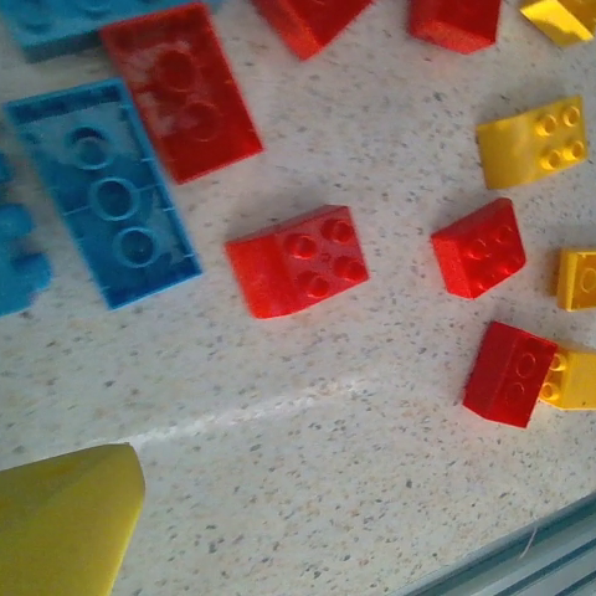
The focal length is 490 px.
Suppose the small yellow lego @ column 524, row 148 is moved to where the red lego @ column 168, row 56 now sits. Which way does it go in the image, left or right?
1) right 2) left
2
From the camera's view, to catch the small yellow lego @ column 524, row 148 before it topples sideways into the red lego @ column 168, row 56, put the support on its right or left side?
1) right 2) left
2
